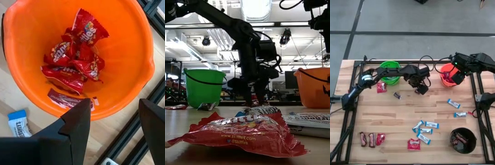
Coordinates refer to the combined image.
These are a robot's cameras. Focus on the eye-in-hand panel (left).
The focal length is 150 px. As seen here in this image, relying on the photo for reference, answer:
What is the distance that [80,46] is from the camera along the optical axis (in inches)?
10.40

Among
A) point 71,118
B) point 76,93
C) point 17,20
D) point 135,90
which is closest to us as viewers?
point 71,118

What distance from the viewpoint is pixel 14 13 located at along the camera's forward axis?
152 mm

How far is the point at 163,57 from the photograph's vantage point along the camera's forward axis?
1.051 ft

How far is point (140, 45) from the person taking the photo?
0.19 meters

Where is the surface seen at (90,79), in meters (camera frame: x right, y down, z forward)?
(0.015, -0.005, 0.246)

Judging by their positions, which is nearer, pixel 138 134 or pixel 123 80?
pixel 123 80

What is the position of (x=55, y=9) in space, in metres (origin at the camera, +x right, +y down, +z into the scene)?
(-0.034, -0.096, 0.202)

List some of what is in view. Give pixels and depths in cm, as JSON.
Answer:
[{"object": "orange bucket", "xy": [142, 41], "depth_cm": 18.3}]

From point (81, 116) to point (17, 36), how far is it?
127 mm

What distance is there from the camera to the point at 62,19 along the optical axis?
231mm

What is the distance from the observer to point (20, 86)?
0.17 meters

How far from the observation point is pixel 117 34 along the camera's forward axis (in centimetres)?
23.1

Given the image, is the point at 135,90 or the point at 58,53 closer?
the point at 135,90

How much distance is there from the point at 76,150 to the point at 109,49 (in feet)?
0.75

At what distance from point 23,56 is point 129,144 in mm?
284

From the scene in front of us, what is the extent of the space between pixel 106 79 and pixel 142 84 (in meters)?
0.09

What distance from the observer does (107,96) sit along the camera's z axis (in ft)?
0.69
